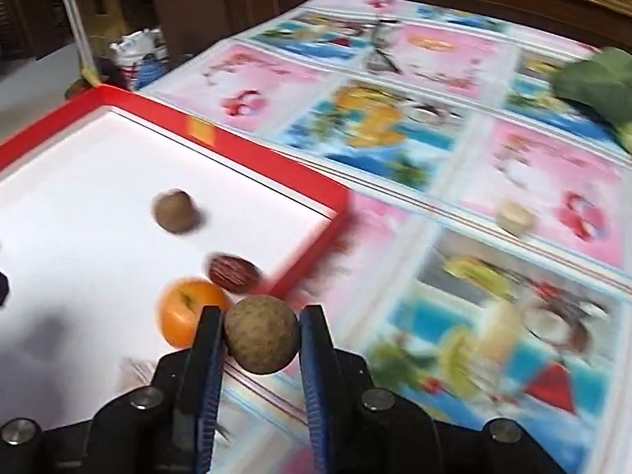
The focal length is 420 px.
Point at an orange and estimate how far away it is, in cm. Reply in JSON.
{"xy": [181, 307], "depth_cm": 17.3}
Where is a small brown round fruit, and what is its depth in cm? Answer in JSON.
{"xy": [261, 325], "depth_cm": 10.9}
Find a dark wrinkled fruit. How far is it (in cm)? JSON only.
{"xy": [227, 270], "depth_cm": 20.2}
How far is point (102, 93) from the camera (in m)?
0.346
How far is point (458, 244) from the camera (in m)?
0.215
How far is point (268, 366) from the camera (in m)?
0.112
